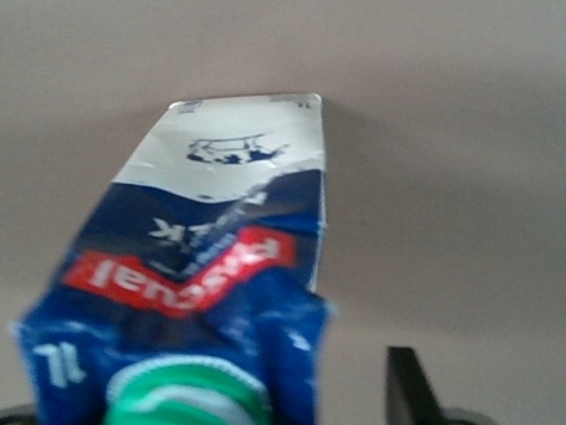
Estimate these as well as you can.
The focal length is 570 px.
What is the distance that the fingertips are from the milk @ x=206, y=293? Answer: I'd put it at 0.054 metres.
